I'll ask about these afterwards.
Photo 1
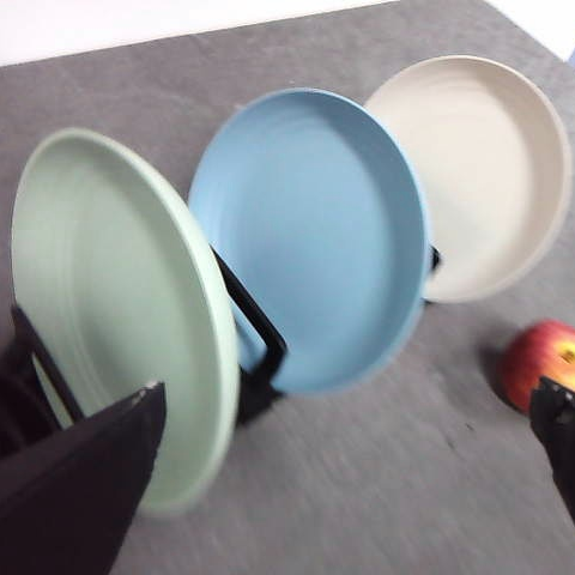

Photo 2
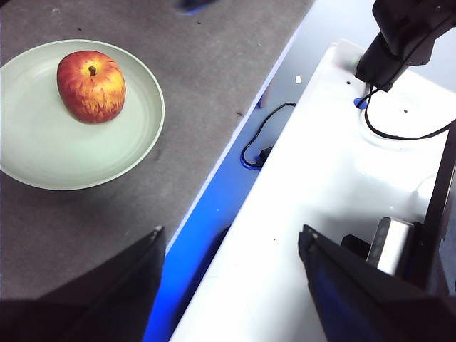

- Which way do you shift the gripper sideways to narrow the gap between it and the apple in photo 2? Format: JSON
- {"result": "left"}
